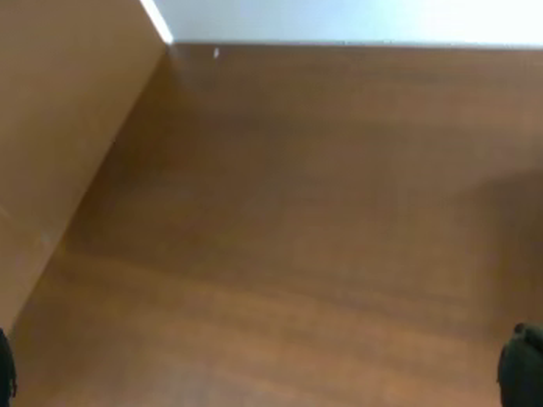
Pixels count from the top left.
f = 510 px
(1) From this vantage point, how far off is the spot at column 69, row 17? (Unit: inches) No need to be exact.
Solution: 28 inches
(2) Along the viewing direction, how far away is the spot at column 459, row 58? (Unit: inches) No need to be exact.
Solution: 28 inches
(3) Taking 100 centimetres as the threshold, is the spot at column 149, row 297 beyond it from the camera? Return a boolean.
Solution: false
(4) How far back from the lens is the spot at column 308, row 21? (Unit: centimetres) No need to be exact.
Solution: 78 centimetres
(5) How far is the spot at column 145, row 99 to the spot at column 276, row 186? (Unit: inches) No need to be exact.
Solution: 12 inches
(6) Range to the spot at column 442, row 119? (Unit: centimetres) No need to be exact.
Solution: 67 centimetres
